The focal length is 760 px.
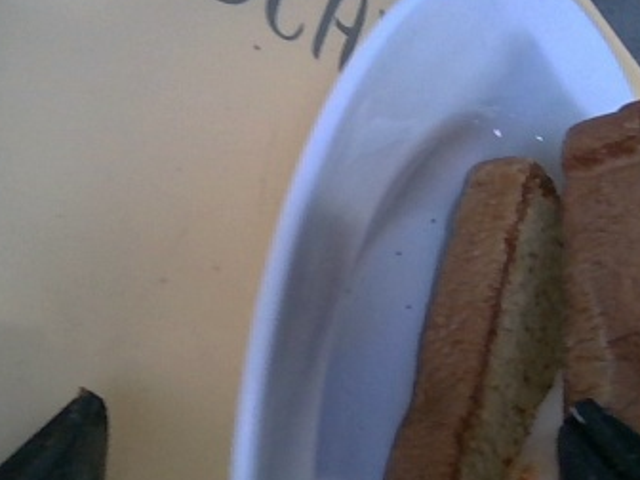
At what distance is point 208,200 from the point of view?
0.129 metres

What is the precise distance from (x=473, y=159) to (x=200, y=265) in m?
0.074

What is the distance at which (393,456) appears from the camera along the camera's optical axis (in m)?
0.154

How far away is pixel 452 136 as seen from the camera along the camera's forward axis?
6.32 inches

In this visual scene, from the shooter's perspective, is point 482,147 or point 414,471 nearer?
point 414,471

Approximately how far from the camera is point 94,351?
0.108 m

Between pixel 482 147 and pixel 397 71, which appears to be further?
pixel 482 147

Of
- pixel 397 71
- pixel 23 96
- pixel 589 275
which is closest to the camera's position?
pixel 23 96

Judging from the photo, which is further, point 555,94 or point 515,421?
point 555,94

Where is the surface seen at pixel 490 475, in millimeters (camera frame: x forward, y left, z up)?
(147, -33, -45)

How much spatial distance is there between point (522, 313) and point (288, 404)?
0.072 metres

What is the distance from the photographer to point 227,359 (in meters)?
0.129

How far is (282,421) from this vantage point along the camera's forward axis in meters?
0.101

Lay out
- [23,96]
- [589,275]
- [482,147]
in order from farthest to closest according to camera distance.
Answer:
[482,147], [589,275], [23,96]

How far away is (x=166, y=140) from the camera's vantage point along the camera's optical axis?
0.402 feet

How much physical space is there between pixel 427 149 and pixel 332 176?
0.165 feet

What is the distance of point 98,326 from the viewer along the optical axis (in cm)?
10.9

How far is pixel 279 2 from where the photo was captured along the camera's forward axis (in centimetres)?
14.8

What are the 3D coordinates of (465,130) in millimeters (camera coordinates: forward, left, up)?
(164, -31, 23)

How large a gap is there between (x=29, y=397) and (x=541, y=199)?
4.46 inches

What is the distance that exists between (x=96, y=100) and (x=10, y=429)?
0.161 feet

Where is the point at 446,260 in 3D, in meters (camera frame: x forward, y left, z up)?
(0.168, -0.027, -0.004)
